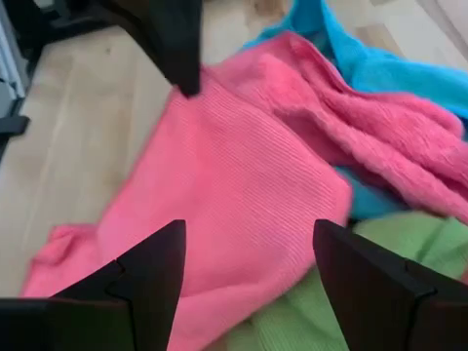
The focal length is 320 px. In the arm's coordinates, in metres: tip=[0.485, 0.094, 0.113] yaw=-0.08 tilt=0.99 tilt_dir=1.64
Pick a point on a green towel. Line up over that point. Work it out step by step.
Green towel: at (295, 325)
Going straight down, the gripper lands at: (273, 283)
Gap right in the picture ~ 0.007 m
Gap up in the picture ~ -0.017 m
Picture right, in the arm's axes = (cos(yaw), sin(yaw)) = (cos(-0.08), sin(-0.08)) = (0.997, -0.080)
Picture up, in the arm's axes = (-sin(yaw), cos(yaw)) = (0.080, 0.997)
Move = gap right * picture right + gap up * picture up = 0.007 * (0.997, -0.080) + (-0.017) * (0.080, 0.997) = (0.006, -0.018) m
New position = tip + move = (0.485, 0.094) + (0.006, -0.018) = (0.491, 0.076) m
Length of the move = sqrt(0.006**2 + (-0.018)**2) = 0.019 m
Already lined up (within 0.02 m)? 0.019 < 0.02, so yes
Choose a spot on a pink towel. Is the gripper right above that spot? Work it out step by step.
Pink towel: at (234, 174)
Going straight down, the gripper lands at: (273, 283)
Gap right in the picture ~ -0.017 m
Gap up in the picture ~ 0.064 m
Picture right, in the arm's axes = (cos(yaw), sin(yaw)) = (cos(-0.08), sin(-0.08)) = (0.997, -0.080)
Picture up, in the arm's axes = (-sin(yaw), cos(yaw)) = (0.080, 0.997)
Move = gap right * picture right + gap up * picture up = -0.017 * (0.997, -0.080) + 0.064 * (0.080, 0.997) = (-0.012, 0.065) m
New position = tip + move = (0.485, 0.094) + (-0.012, 0.065) = (0.473, 0.159) m
Length of the move = sqrt((-0.012)**2 + 0.065**2) = 0.066 m
Lined up (within 0.02 m)? 0.066 >= 0.02, so no
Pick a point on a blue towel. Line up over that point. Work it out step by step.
Blue towel: at (377, 72)
Going straight down, the gripper lands at: (273, 283)
Gap right in the picture ~ 0.098 m
Gap up in the picture ~ 0.169 m
Picture right, in the arm's axes = (cos(yaw), sin(yaw)) = (cos(-0.08), sin(-0.08)) = (0.997, -0.080)
Picture up, in the arm's axes = (-sin(yaw), cos(yaw)) = (0.080, 0.997)
Move = gap right * picture right + gap up * picture up = 0.098 * (0.997, -0.080) + 0.169 * (0.080, 0.997) = (0.111, 0.161) m
New position = tip + move = (0.485, 0.094) + (0.111, 0.161) = (0.596, 0.255) m
Length of the move = sqrt(0.111**2 + 0.161**2) = 0.196 m
Already lined up (within 0.02 m)? 0.196 >= 0.02, so no
